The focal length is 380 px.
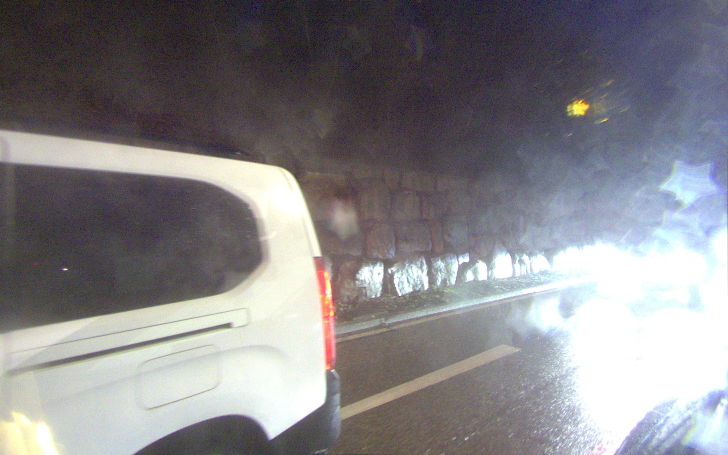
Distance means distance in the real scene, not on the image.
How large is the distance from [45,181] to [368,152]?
11.3 meters

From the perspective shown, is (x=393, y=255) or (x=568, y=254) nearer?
(x=393, y=255)

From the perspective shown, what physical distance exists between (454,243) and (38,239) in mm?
8258

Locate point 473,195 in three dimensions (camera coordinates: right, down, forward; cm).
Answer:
(291, -67, 954)

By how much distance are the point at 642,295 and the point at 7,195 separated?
10123 millimetres

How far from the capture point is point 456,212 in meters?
9.06

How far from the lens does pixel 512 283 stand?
8.83 m

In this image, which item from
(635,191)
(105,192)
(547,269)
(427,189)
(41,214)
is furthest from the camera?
(635,191)

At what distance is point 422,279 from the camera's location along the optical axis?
7851mm

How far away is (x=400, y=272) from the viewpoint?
7.44 m

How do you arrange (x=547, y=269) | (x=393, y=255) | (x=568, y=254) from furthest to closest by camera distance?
1. (x=568, y=254)
2. (x=547, y=269)
3. (x=393, y=255)

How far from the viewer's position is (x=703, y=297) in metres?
8.02

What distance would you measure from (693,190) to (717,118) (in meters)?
16.4

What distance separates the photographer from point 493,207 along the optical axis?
397 inches

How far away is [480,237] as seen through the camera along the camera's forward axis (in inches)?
369

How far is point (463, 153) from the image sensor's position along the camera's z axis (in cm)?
1789

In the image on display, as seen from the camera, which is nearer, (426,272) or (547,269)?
(426,272)

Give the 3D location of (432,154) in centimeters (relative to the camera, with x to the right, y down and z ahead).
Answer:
(288, -260, 1488)

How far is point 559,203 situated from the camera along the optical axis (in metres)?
12.7

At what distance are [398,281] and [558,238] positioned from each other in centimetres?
744

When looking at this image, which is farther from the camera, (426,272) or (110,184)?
(426,272)

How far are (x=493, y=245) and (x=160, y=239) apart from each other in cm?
938

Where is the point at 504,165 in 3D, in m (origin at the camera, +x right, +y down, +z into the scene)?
(7.34, -2.82, 18.95)
